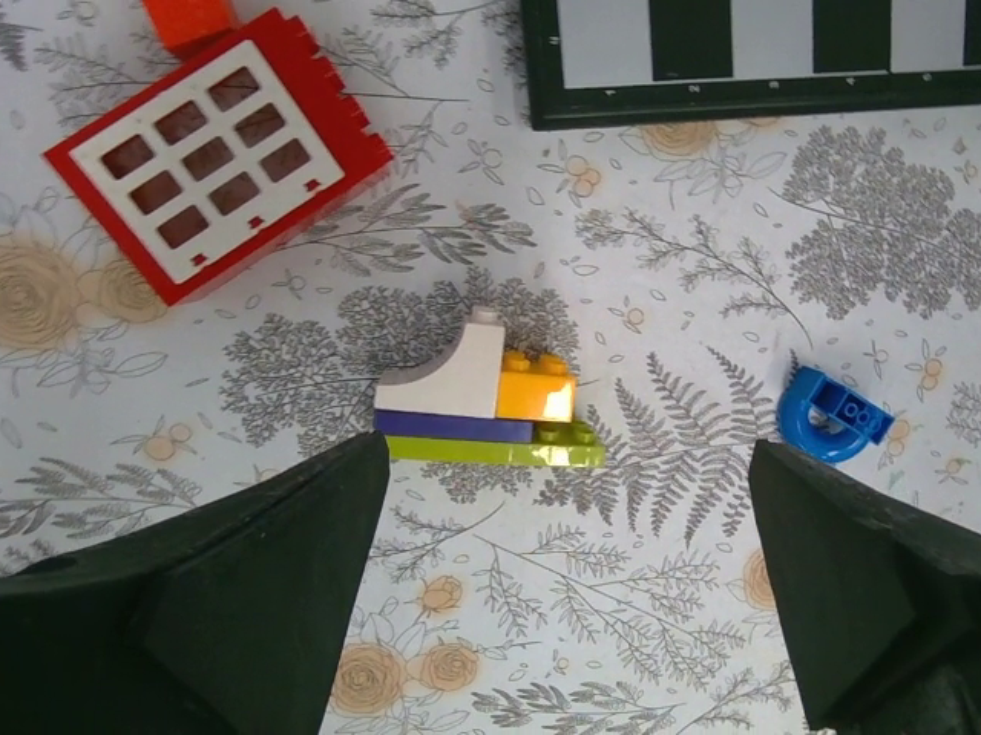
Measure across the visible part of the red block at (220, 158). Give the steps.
Real size ≈ 6.8 cm
Edges: (167, 77), (277, 245)
Size in the image = √((277 − 167)² + (245 − 77)²) = 201 px
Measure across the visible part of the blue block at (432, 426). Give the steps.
Real size ≈ 6.4 cm
Edges: (374, 422), (533, 433)
Size in the image = √((533 − 374)² + (433 − 422)²) = 159 px
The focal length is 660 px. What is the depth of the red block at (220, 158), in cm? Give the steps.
Distance from the camera = focal length × real size ÷ size in the image = 660 × 6.8 ÷ 201 = 22.3 cm
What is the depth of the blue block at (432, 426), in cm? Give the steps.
Distance from the camera = focal length × real size ÷ size in the image = 660 × 6.4 ÷ 159 = 26.6 cm
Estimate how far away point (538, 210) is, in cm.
28.9
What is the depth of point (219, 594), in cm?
8.3
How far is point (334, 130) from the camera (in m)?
0.24
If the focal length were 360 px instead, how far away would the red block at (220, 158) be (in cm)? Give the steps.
Distance from the camera = focal length × real size ÷ size in the image = 360 × 6.8 ÷ 201 = 12.2 cm
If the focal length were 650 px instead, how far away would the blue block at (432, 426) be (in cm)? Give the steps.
Distance from the camera = focal length × real size ÷ size in the image = 650 × 6.4 ÷ 159 = 26.2 cm
